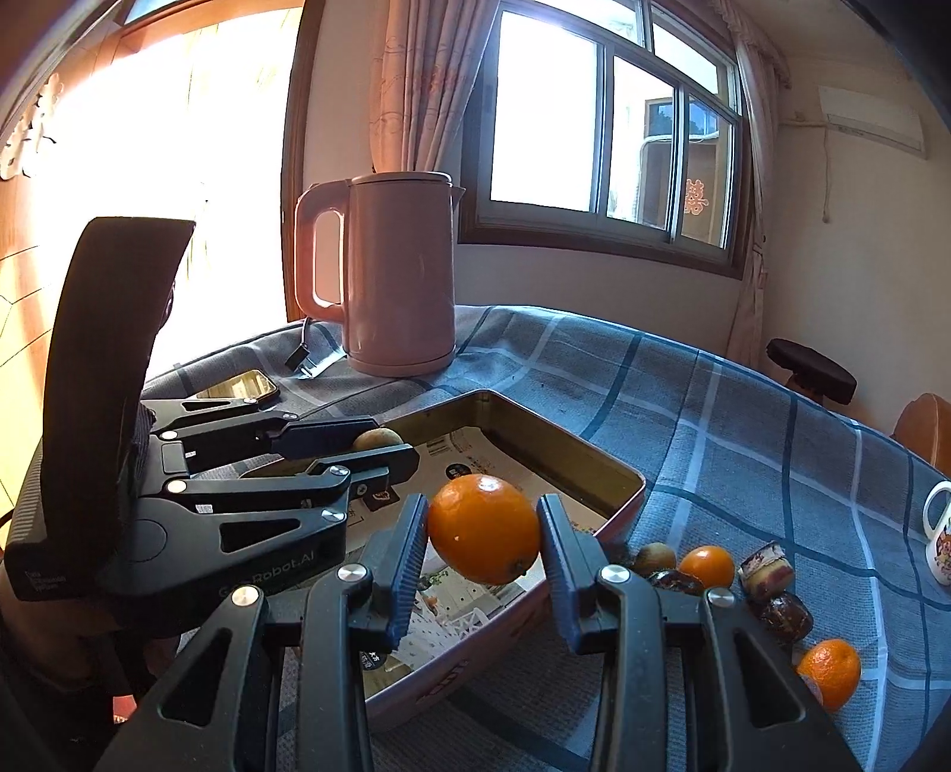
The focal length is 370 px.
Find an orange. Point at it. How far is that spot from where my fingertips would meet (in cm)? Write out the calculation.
Where the fingertips would meet: pixel (482, 509), depth ≈ 12.9 cm
Orange: pixel (482, 537), depth ≈ 10.1 cm
Ahead = object depth - fingertip depth = 10.1 - 12.9 = -2.8 cm
Right of the fingertips ≈ 0.0 cm
Down from the fingertips ≈ 0.1 cm
Distance = √(ahead² + right² + down²) = √((-2.8)² + 0.0² + 0.1²) = 2.8 cm
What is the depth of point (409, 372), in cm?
40.9
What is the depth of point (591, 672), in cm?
13.7
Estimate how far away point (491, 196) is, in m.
1.112
